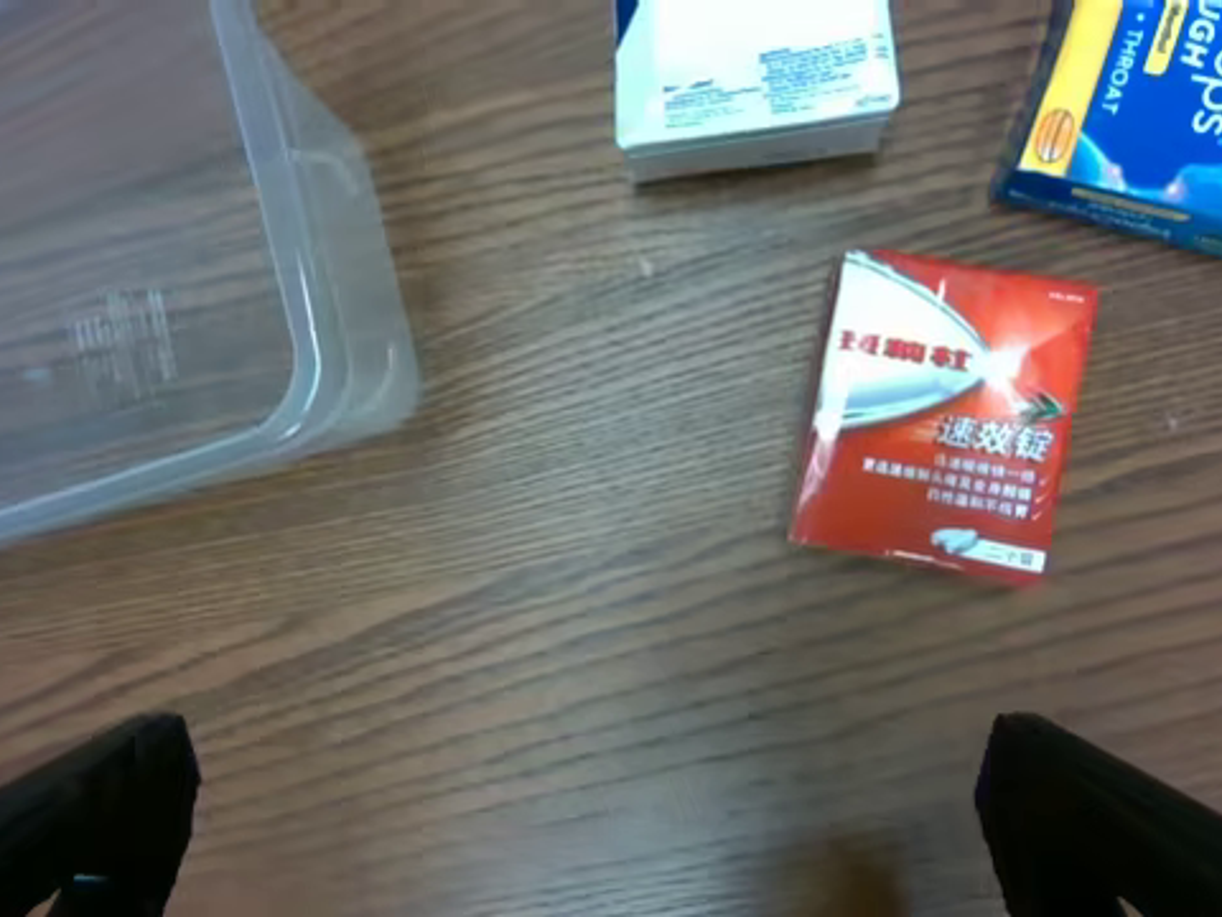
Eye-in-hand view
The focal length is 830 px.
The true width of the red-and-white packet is 2.7 in.
